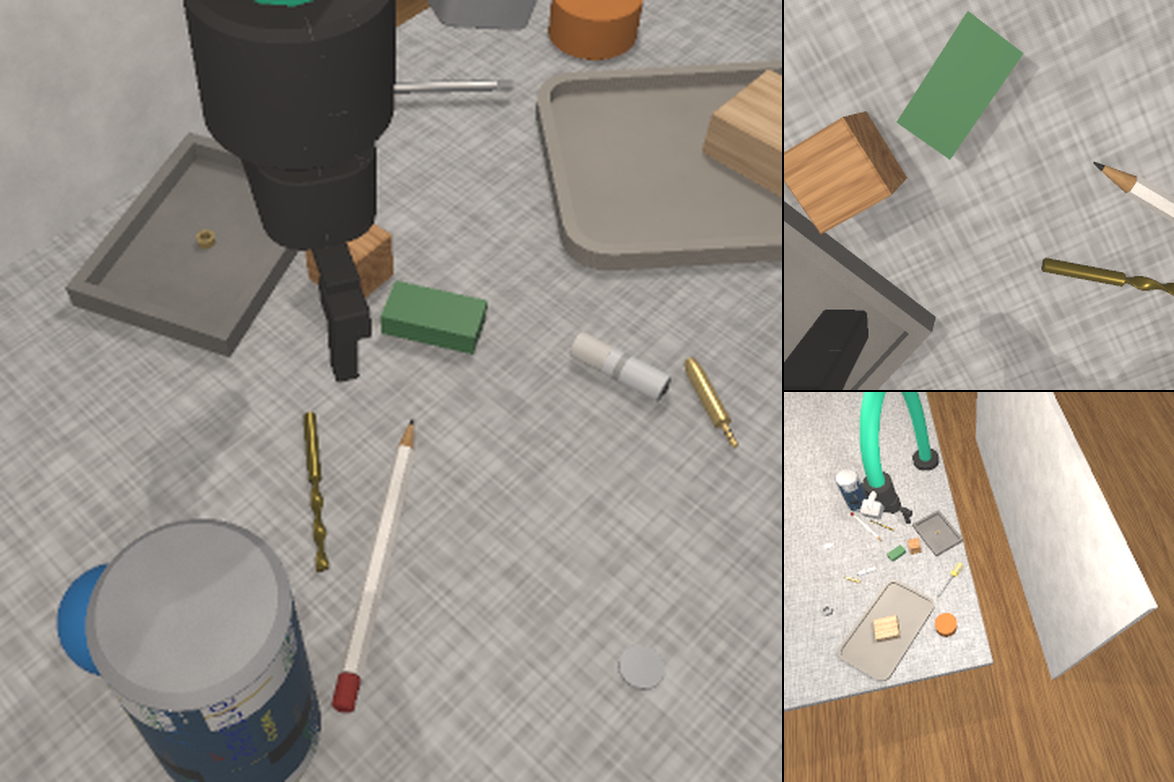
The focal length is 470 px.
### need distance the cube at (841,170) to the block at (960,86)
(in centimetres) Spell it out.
six centimetres

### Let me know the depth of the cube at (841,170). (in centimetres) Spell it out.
seventeen centimetres

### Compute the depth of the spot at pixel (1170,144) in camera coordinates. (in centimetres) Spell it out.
twenty centimetres

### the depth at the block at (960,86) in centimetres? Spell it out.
eighteen centimetres

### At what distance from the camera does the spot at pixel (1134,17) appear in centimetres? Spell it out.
nineteen centimetres

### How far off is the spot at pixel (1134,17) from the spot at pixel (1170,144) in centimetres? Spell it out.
five centimetres

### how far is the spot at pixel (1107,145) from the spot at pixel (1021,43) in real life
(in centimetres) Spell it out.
six centimetres

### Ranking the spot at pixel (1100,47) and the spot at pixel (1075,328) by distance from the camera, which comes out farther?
the spot at pixel (1075,328)

